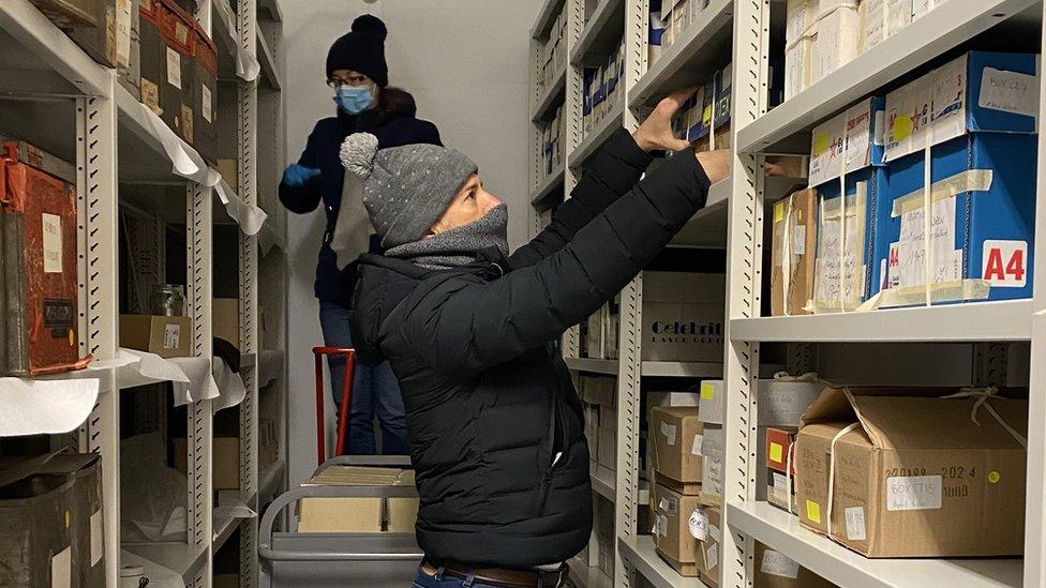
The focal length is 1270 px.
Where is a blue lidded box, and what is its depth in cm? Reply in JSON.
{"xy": [961, 182], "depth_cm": 163.1}
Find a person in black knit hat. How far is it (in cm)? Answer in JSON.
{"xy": [325, 187], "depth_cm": 403.5}
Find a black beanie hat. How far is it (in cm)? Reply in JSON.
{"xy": [361, 50], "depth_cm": 395.2}
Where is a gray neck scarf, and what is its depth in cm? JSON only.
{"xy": [458, 242], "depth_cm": 233.4}
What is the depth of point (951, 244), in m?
1.632
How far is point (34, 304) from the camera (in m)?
1.785
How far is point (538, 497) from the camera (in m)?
2.312
